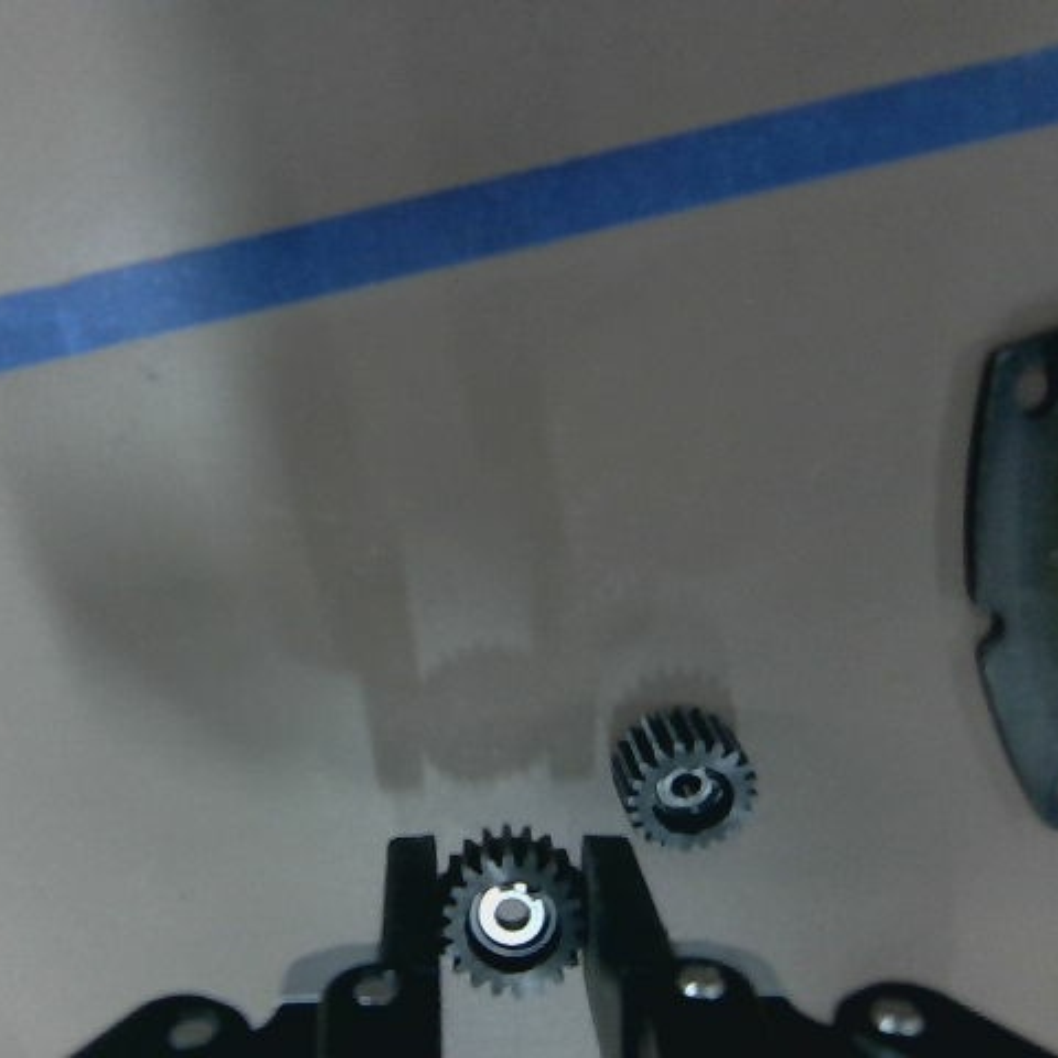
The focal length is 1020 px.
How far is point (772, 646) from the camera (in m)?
0.167
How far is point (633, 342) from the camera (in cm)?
14.7
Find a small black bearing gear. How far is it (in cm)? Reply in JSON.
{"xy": [499, 871], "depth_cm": 14.4}
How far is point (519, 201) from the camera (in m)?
0.139
